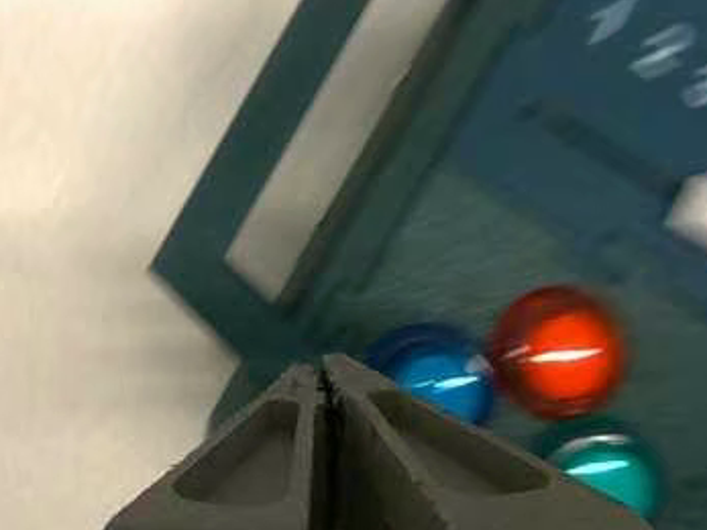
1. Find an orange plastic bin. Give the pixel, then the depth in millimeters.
No orange plastic bin in view, so I can't say.
2. what is distance between point (542, 257) and point (518, 404)
In millimeters, please. Reply in plain English.
The distance separating point (542, 257) and point (518, 404) is roughly 37 millimeters.
3. Is point (563, 104) farther from the camera than point (88, 162), or is it the other way around? Reply in plain English.
When point (563, 104) and point (88, 162) are compared by camera distance, the farther is point (88, 162).
4. Where in the image can you see the handle?
(247, 127)
